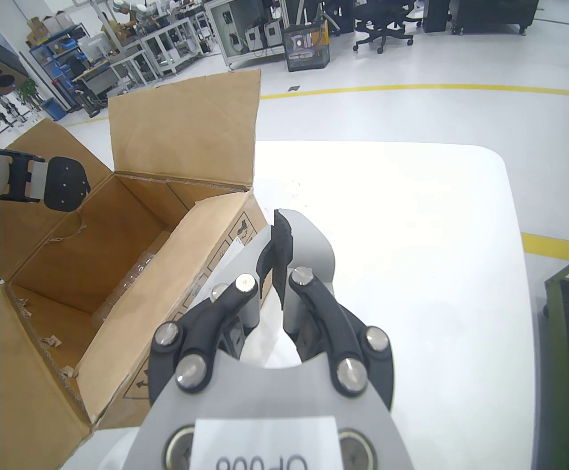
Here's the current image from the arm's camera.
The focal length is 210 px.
What is the distance between the camera and the spot at (359, 51) (cm)? No need to be exact. Just the number.
=> 248
Roughly how far is the spot at (359, 51) from the spot at (456, 314) in the actual scene (cm)? No need to be exact. Just the number.
=> 328
Depth reading at the spot at (401, 308) (cm)? No need to be exact. Just the number.
=> 25
Quick one: the spot at (476, 374) nearer the lens than the spot at (100, 131)?
=> yes
closer to camera: the spot at (206, 100) or the spot at (104, 397)?
=> spot at (104, 397)
Depth to the spot at (456, 314), please. Measure in cm. No need to be exact. Just the number.
=> 23
